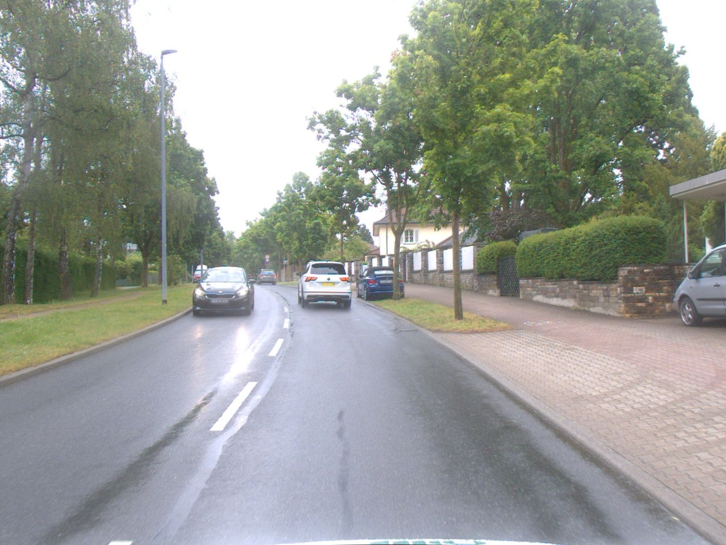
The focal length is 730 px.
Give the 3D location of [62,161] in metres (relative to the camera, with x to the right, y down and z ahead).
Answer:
(-14.68, -5.18, 36.35)

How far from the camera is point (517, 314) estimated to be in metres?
19.8

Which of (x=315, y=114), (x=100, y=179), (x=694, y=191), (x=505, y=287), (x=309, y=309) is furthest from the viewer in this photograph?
(x=100, y=179)

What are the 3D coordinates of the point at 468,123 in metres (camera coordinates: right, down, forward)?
(2.73, -3.68, 18.84)

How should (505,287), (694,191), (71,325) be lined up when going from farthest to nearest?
(505,287)
(694,191)
(71,325)

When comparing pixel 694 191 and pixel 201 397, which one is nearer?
pixel 201 397

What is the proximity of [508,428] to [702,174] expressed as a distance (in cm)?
1314

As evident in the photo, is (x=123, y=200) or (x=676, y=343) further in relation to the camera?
(x=123, y=200)

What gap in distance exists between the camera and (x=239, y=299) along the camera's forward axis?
23680mm

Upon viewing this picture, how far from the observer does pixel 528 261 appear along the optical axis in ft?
86.5

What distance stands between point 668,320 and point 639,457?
11664mm

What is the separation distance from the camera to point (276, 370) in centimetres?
1078

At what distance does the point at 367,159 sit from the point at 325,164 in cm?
1942

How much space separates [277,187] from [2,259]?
36.1 metres

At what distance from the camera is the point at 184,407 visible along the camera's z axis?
8067 millimetres

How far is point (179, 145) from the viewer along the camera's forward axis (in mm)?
43569

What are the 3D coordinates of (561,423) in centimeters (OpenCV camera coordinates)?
(195, 142, 713)

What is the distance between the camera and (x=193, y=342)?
15.0 metres

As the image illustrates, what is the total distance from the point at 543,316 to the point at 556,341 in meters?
5.36

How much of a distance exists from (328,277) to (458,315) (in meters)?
8.11

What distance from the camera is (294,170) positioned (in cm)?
6673

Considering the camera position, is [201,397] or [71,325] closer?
[201,397]

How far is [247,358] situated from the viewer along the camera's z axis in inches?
477
